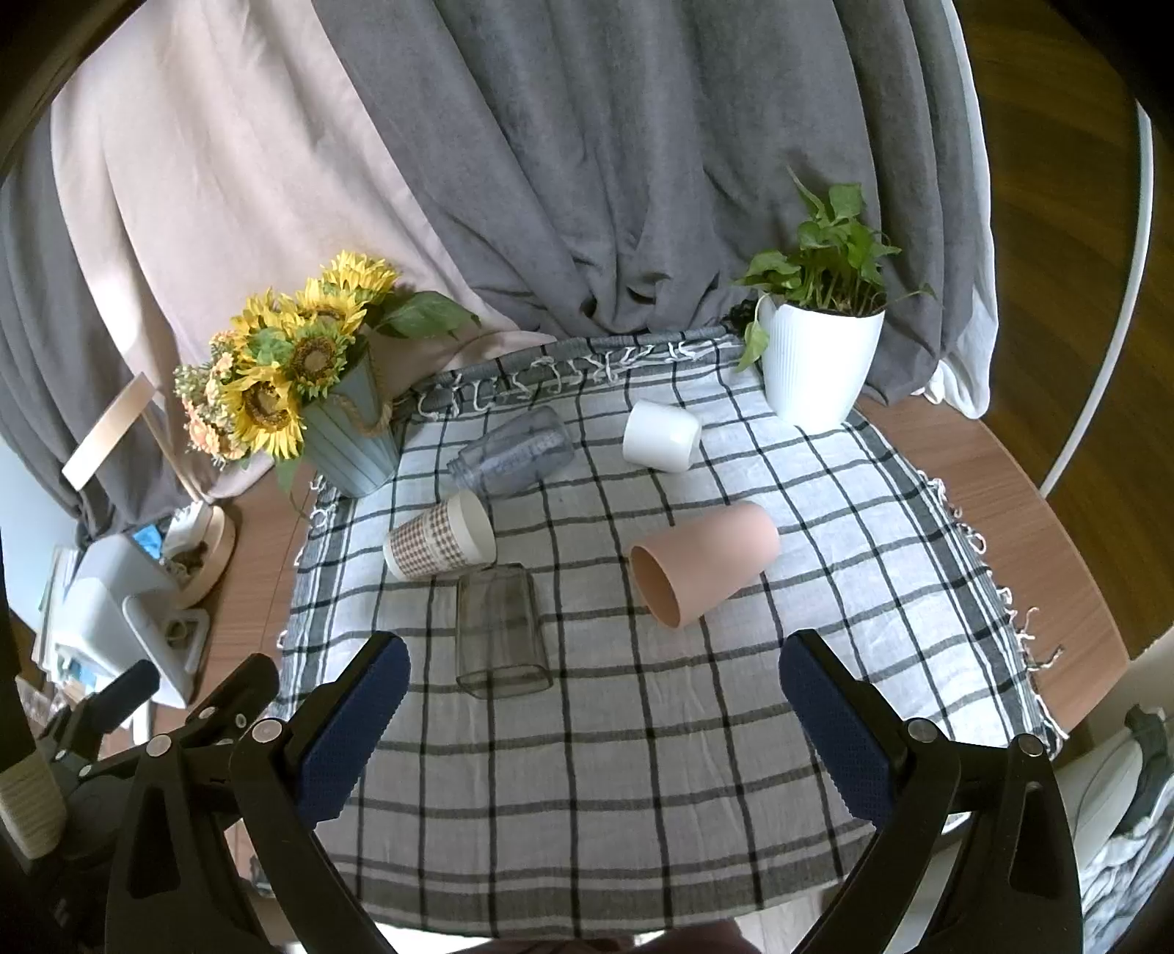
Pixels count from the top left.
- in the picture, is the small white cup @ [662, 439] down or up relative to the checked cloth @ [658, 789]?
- Up
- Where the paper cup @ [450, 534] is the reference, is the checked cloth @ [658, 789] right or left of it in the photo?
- Right
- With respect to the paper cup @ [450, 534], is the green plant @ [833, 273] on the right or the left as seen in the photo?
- Right
